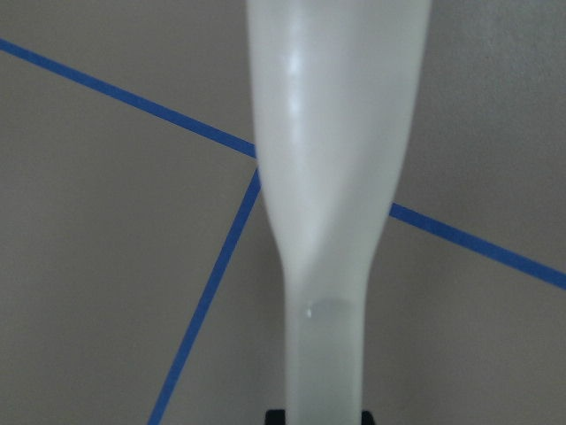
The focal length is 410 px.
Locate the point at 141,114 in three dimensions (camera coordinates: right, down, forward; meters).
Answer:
(-0.125, -0.084, 0.356)

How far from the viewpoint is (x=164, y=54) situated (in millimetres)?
351

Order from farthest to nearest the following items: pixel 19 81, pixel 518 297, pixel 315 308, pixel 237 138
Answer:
pixel 19 81, pixel 237 138, pixel 518 297, pixel 315 308

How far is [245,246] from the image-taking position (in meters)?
0.333

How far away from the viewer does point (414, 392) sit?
30.1 cm

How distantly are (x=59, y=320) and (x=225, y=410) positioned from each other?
176 millimetres

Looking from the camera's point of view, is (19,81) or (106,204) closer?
(106,204)

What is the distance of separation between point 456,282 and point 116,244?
11.08 inches

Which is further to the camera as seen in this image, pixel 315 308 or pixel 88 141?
pixel 88 141

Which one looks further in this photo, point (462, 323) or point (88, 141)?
point (88, 141)

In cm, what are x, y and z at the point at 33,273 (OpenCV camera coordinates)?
(-23.6, 5.8, 38.4)

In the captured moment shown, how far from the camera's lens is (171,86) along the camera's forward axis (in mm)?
349

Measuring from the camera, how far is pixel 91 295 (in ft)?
1.206

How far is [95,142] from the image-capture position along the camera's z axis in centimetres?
36.7

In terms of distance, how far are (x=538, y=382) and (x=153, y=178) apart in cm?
33.1

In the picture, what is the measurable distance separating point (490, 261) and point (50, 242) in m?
0.373

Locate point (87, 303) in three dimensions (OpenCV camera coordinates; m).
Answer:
(-0.178, 0.083, 0.369)

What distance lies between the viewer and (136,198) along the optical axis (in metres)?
0.357

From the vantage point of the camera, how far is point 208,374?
0.340m

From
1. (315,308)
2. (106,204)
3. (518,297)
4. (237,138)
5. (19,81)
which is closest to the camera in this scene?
(315,308)

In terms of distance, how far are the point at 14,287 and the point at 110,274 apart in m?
0.107

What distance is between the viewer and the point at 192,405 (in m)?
0.344

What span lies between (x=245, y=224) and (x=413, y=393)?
0.589ft
